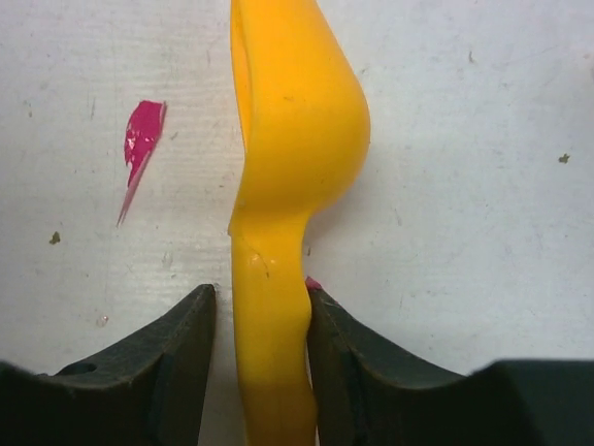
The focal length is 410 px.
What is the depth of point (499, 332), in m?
0.154
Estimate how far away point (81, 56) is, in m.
0.174
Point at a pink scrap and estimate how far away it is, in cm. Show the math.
Pixel: (145, 121)
Edge pixels: (121, 222), (151, 101)
Apparent size = √((151 - 121)² + (222 - 101)²) = 125 px
True size ≈ 5.3 cm
Depth = focal length · true size / apparent size = 410 · 5.3 / 125 = 17.4 cm
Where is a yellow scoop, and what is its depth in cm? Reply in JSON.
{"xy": [304, 118], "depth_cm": 11.5}
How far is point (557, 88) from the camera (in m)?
0.179
